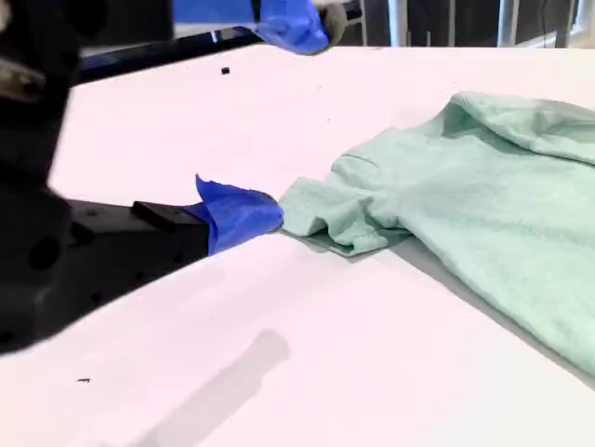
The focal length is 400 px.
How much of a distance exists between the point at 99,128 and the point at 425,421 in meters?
0.576

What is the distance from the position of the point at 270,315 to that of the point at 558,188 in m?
0.150

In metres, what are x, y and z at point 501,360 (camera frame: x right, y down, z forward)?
(0.056, 0.049, 0.125)

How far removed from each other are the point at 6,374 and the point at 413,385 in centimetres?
15.3

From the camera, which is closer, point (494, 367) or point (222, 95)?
point (494, 367)

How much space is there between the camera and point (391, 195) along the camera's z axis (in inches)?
8.51

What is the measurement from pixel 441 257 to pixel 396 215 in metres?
0.035

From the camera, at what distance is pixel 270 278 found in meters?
0.188

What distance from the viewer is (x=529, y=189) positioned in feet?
0.657

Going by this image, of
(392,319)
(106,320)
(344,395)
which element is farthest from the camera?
(106,320)

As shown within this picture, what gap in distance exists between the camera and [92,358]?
0.158m

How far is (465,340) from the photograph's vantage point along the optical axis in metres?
0.135

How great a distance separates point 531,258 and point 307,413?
0.344ft

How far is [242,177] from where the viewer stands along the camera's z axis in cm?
32.2

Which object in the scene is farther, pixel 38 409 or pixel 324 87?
pixel 324 87

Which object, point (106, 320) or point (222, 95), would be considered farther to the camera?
point (222, 95)

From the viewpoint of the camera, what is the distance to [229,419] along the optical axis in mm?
122

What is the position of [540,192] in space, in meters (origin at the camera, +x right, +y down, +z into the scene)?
(0.107, -0.013, 0.197)

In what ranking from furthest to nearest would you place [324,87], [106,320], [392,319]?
1. [324,87]
2. [106,320]
3. [392,319]

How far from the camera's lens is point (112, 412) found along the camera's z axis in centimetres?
13.3

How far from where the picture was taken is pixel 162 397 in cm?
13.4

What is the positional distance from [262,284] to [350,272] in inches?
1.63

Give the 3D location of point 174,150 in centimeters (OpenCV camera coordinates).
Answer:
(-14.7, -7.5, 41.1)
